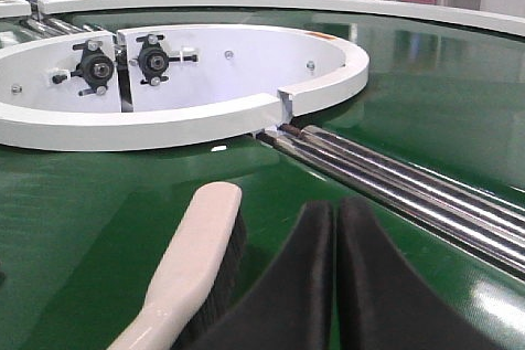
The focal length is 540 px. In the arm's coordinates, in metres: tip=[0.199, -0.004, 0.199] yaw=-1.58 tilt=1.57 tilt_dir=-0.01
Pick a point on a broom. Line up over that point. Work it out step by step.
Broom: at (193, 253)
Going straight down, the gripper lands: below the picture
Gap right in the picture ≈ -0.078 m
Gap up in the picture ≈ 0.174 m
Picture right, in the arm's axes = (cos(yaw), sin(yaw)) = (cos(-1.58), sin(-1.58)) = (-0.009, -1.000)
Picture up, in the arm's axes = (-sin(yaw), cos(yaw)) = (1.000, -0.009)
Move = gap right × picture right + gap up × picture up = -0.078 × (-0.009, -1.000) + 0.174 × (1.000, -0.009) = (0.175, 0.076) m
New position = tip + move = (0.199, -0.004) + (0.175, 0.076) = (0.374, 0.072) m
Distance to move = √(0.175² + 0.076²) = 0.191 m
Lined up before moving (within 0.02 m)? 0.191 ≥ 0.02, so no
